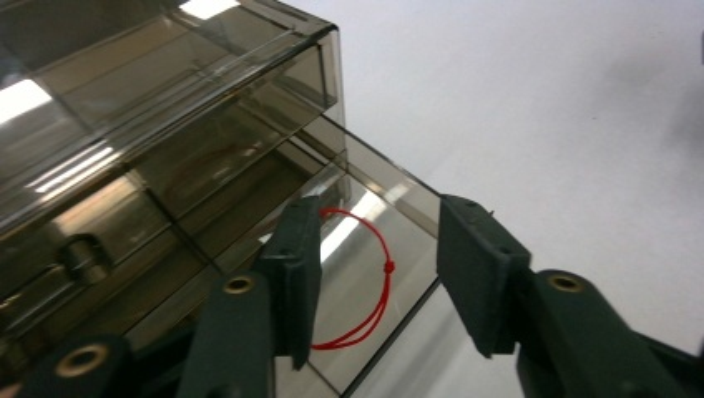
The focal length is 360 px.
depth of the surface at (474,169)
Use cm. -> 22.0 centimetres
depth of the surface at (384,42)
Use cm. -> 30.7 centimetres
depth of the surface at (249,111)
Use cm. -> 11.6 centimetres
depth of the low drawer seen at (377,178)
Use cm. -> 15.6 centimetres
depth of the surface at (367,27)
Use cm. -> 32.2 centimetres
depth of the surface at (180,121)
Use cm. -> 9.8 centimetres
